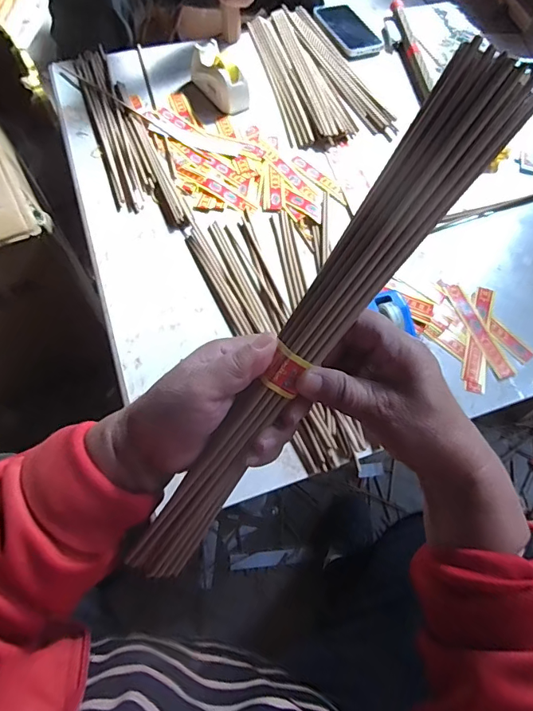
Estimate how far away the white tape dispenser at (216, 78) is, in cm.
73.7
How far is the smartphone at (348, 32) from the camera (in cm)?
85.6
